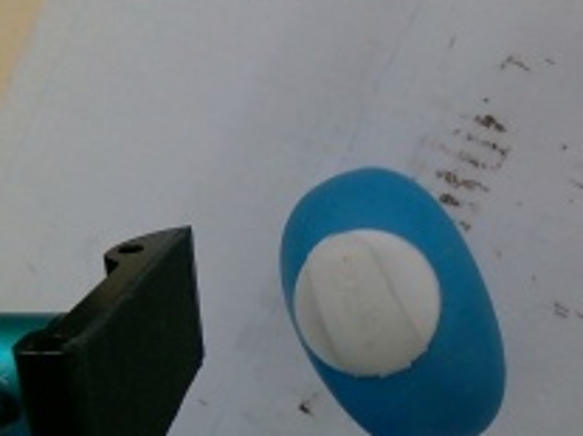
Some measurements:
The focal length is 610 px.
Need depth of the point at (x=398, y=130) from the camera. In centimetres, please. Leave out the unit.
32.5

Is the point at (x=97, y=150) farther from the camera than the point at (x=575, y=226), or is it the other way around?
point at (x=97, y=150)

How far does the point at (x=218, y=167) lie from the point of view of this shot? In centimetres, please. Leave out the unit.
35.1

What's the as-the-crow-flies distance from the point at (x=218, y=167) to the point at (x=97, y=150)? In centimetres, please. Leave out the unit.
7.4

